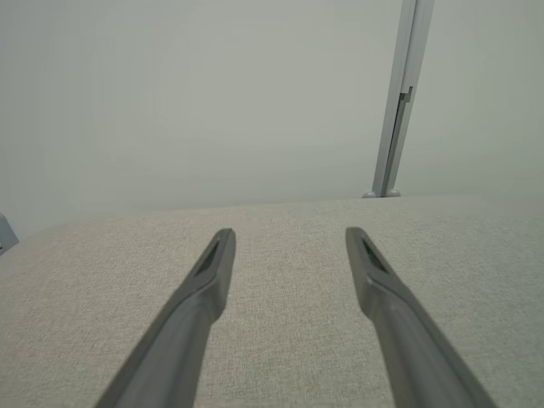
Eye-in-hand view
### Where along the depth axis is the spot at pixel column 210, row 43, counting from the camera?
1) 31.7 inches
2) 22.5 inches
2

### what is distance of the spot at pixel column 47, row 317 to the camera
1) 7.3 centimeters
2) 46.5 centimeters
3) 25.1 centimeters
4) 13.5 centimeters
3

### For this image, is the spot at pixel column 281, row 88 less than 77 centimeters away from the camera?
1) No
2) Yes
2

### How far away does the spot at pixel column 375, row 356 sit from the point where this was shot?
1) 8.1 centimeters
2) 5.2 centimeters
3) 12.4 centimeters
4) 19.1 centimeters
4

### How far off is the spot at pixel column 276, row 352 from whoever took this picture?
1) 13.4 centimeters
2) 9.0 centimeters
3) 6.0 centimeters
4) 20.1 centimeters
4

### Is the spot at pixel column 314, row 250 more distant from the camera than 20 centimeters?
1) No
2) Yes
2

